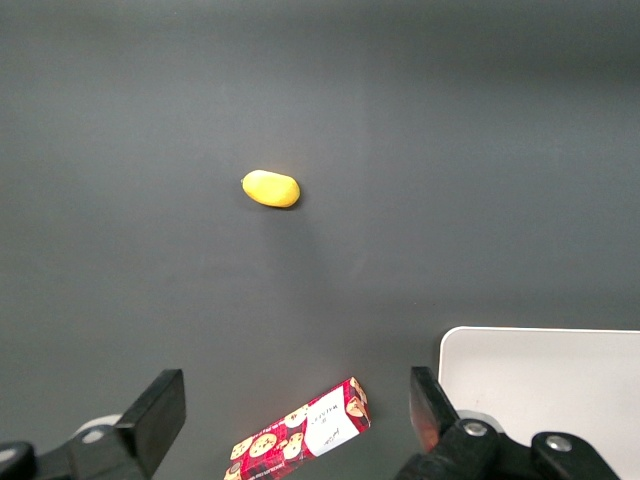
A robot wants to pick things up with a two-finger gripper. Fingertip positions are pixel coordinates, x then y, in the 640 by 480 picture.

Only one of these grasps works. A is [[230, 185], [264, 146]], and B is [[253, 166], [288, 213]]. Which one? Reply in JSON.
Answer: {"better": "B", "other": "slips"}

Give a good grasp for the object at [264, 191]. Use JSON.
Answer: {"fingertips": [[268, 211], [277, 167]]}

